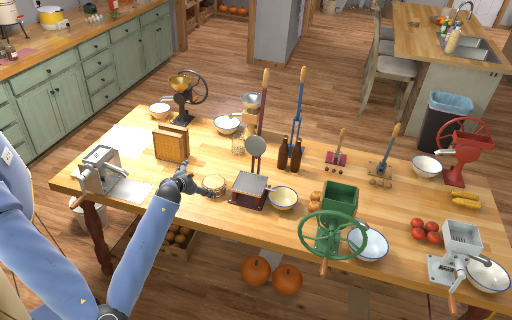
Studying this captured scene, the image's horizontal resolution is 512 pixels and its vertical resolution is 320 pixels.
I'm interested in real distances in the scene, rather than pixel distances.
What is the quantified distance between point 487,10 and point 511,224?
21.739ft

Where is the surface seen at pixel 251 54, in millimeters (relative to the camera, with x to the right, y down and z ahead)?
(-67, -1573, 5335)

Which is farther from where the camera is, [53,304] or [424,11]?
[424,11]

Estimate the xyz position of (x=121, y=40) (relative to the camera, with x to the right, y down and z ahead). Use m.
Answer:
(-1.513, -1.344, 4.026)

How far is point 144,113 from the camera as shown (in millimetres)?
2464

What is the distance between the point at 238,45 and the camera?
6028 mm

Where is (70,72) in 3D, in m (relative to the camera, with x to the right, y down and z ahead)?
(-1.740, -0.821, 3.357)

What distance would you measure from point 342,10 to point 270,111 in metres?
5.173

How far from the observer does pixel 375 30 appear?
12.199 ft

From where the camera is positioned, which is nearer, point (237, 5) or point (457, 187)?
point (457, 187)

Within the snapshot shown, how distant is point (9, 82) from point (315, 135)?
9.353 ft

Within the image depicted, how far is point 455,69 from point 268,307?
2919 mm

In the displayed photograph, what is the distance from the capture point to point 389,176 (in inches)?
80.80

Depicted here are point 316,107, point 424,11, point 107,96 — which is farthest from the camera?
point 424,11

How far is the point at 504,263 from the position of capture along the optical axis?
64.07 inches

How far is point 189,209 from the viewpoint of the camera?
5.812 ft

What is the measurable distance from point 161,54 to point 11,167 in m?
4.028

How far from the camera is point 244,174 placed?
6.166 ft

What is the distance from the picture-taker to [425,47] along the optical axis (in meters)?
3.745

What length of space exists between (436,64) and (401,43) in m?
0.448

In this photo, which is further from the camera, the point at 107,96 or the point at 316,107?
the point at 316,107

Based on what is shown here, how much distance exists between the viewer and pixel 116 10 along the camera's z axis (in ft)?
13.429

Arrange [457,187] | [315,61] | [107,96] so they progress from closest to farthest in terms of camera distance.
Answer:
[457,187] < [107,96] < [315,61]
